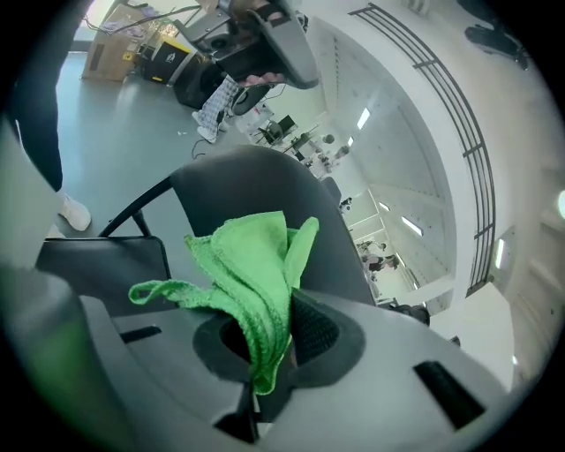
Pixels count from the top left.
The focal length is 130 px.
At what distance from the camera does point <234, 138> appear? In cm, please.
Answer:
162.0 centimeters.
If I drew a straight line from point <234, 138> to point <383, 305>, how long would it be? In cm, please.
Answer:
Around 340.4 centimeters.
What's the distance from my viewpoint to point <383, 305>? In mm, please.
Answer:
The camera is 1626 millimeters from point <383, 305>.
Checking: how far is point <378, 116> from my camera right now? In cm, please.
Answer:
The depth is 203.1 centimeters.
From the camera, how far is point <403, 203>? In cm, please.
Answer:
Looks like 312.3 centimeters.
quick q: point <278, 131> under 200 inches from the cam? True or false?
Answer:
True.
